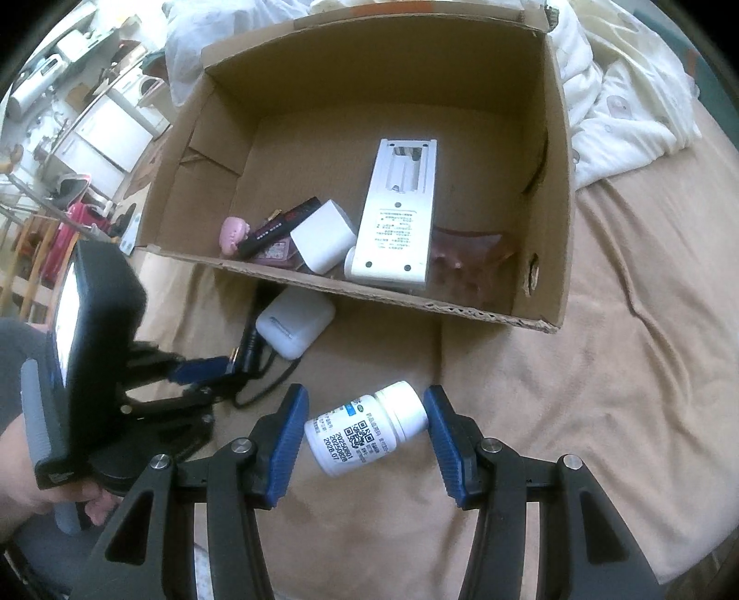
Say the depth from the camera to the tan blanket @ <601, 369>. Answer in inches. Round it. ~6 inches
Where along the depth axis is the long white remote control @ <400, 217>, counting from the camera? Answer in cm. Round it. ~17 centimetres
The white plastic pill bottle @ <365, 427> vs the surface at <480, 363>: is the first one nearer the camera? yep
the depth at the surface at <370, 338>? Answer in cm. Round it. ~19 centimetres
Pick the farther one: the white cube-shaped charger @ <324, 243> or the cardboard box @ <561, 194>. the white cube-shaped charger
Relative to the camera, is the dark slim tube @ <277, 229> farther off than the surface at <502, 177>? yep
